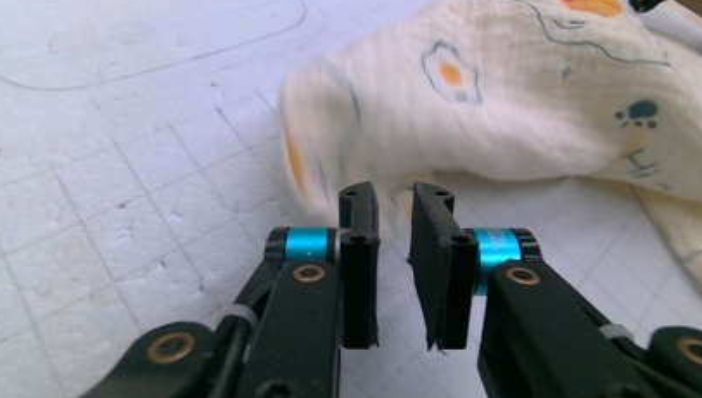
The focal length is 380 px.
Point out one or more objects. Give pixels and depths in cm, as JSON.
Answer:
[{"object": "cloth", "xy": [543, 85], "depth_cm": 13.1}]

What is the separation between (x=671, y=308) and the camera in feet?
0.49

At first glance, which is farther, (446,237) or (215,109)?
(215,109)

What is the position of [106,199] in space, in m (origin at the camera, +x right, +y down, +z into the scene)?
(-0.079, 0.000, 0.120)

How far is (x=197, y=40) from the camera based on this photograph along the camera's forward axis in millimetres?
172

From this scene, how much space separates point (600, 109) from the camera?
0.14 meters

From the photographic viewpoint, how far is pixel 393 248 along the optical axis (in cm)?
11.9

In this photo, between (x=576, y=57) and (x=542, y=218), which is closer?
(x=576, y=57)

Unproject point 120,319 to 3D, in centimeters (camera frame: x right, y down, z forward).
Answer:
(-6.3, 3.3, 10.3)

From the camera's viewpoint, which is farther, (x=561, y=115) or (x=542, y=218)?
(x=542, y=218)

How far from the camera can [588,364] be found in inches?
1.96

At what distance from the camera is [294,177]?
12.6cm

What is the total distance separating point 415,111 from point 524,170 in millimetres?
52

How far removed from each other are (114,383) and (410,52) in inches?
5.14

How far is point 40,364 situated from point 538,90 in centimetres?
16.9

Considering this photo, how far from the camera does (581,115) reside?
14.2 centimetres

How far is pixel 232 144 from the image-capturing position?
144 millimetres

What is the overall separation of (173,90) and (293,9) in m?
0.09
